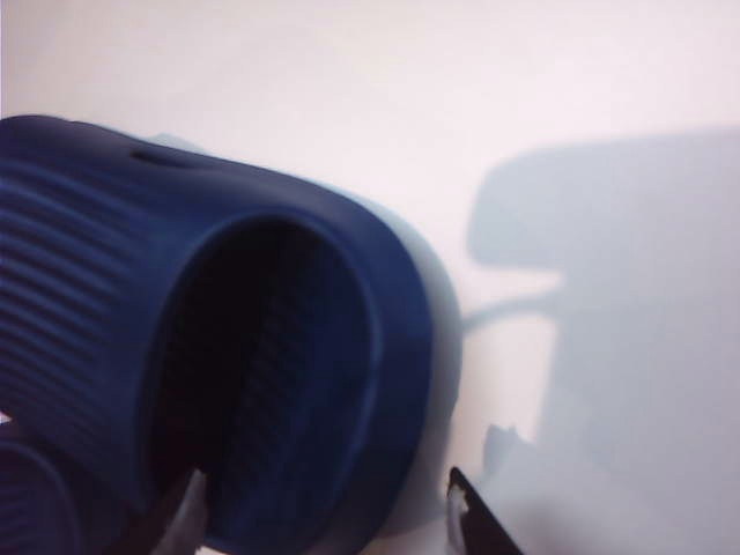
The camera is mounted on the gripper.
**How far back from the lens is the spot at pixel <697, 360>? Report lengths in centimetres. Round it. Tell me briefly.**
That's 10 cm.

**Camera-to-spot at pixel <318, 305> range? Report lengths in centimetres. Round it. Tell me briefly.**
Estimated at 13 cm.

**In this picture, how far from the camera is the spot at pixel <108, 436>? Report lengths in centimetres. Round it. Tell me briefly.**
13 cm from the camera.

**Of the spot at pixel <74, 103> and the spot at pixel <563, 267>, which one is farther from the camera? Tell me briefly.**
The spot at pixel <74, 103> is further.

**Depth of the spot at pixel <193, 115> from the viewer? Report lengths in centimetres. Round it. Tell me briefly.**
Somewhere near 21 cm.

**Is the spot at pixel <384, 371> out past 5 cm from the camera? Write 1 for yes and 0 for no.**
1

